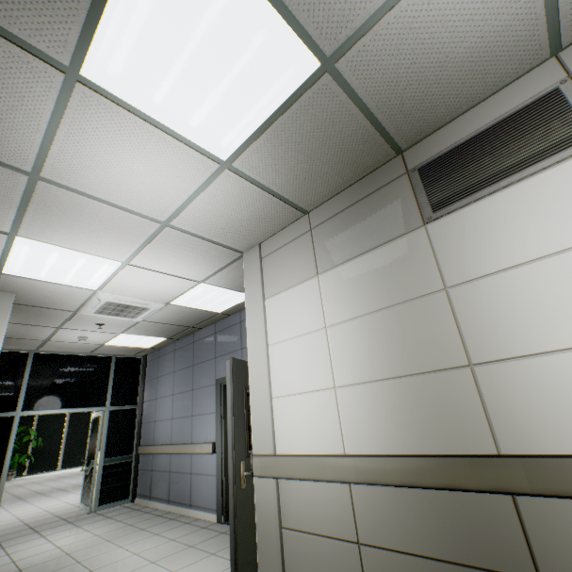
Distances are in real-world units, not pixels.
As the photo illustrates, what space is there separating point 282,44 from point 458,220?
151cm

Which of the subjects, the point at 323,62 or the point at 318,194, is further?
the point at 318,194

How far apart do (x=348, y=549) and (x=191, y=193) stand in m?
2.94

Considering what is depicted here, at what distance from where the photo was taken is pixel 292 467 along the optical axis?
2.45 metres

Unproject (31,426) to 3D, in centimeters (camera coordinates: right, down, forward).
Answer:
(-1320, 730, 1591)

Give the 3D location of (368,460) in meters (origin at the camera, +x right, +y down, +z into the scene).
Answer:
(0.57, 1.18, 2.03)

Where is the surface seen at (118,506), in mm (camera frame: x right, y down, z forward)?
(-3628, 4781, 6591)

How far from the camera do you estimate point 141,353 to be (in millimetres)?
7929

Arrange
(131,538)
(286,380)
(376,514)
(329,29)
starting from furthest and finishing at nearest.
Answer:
1. (131,538)
2. (286,380)
3. (376,514)
4. (329,29)

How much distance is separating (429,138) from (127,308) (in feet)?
15.1

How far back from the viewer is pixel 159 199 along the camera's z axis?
8.70ft

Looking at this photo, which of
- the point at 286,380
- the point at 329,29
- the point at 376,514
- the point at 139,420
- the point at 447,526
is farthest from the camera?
the point at 139,420

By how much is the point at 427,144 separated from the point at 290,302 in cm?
175

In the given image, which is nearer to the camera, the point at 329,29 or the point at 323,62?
the point at 329,29

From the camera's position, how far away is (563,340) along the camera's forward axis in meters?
1.52

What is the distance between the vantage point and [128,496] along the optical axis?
6890mm

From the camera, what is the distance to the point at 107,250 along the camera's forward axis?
130 inches

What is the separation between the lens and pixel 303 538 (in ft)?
7.55

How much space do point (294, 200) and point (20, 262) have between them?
10.1 ft

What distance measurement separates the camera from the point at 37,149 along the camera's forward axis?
2.09m

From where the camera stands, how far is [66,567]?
377cm

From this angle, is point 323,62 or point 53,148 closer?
point 323,62

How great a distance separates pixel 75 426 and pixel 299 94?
21.4 metres
